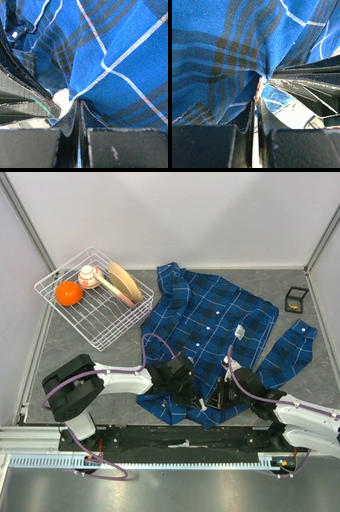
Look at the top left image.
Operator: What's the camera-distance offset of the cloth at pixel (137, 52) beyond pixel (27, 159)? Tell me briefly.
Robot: That's about 6.5 cm.
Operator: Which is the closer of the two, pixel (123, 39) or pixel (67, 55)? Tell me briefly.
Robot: The closer one is pixel (123, 39).
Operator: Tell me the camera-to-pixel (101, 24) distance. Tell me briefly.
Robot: I'd estimate 11.9 cm.
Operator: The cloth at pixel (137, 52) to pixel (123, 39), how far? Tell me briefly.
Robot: Approximately 1.4 cm.
